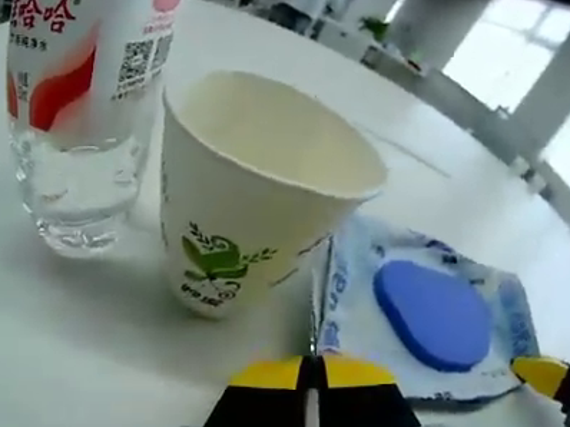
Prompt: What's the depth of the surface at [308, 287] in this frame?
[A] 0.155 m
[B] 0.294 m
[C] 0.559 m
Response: A

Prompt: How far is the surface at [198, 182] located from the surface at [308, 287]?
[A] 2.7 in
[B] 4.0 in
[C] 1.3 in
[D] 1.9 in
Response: B

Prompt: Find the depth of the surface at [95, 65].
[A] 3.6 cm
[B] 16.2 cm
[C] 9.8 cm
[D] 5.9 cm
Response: D

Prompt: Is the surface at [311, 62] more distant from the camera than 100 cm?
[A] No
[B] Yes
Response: A

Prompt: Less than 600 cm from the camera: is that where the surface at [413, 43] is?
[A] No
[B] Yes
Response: B

